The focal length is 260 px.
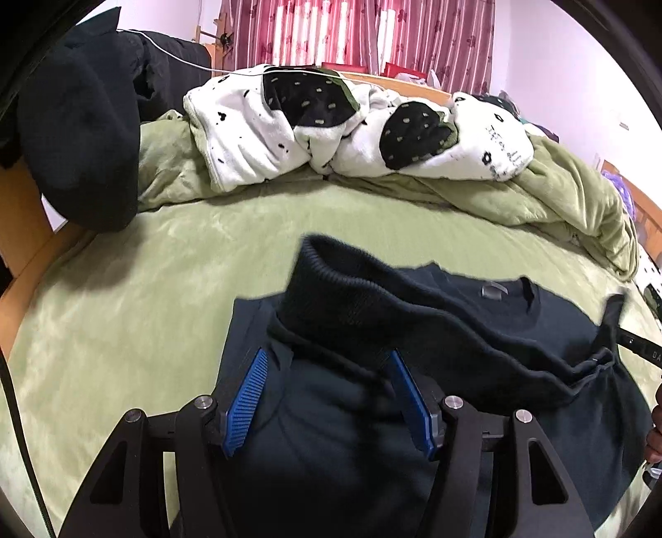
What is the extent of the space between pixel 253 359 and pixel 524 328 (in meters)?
0.29

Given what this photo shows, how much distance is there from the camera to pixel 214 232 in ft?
1.07

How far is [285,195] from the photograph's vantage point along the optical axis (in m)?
0.42

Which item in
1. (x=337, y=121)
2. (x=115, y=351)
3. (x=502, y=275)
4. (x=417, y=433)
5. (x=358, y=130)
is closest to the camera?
(x=417, y=433)

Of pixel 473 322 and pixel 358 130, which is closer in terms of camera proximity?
pixel 473 322

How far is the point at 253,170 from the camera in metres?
0.37

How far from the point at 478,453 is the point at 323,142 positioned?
16.36 inches

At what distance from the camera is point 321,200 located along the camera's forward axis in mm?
411

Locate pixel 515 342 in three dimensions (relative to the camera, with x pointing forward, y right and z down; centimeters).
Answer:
(13.4, 12.7, 3.7)

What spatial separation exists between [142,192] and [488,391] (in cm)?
53.5

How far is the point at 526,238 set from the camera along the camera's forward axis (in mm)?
404

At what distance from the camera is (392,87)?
1.942 feet

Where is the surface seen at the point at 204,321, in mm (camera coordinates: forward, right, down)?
(215, -113, 31)

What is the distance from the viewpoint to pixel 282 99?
0.31 meters

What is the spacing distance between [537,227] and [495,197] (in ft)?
0.68

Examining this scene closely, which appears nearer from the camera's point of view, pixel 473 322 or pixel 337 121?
pixel 473 322

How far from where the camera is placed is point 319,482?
0.11 metres

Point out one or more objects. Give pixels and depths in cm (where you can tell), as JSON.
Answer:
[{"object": "dark navy sweatshirt", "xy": [475, 331]}, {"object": "white blanket", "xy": [352, 128], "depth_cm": 37.9}]
